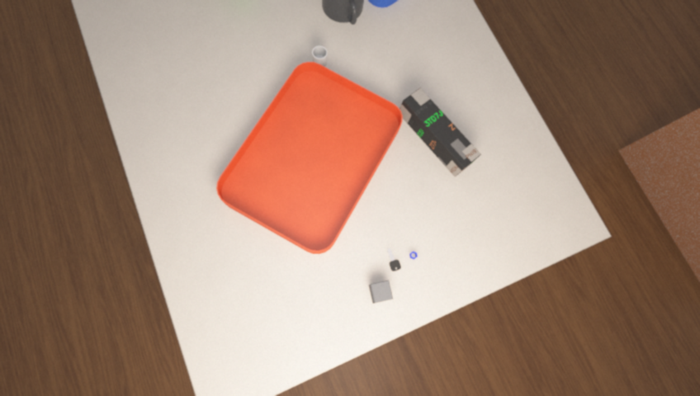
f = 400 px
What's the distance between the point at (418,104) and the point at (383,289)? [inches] 13.6 inches
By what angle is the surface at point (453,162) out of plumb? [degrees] 1 deg
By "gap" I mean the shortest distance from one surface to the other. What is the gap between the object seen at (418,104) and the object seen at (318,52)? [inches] 6.9 inches
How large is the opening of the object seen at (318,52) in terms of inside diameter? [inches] 1.0 inches
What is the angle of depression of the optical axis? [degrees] 74 deg
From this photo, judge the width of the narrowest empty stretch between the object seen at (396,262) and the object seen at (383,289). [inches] 0.8 inches
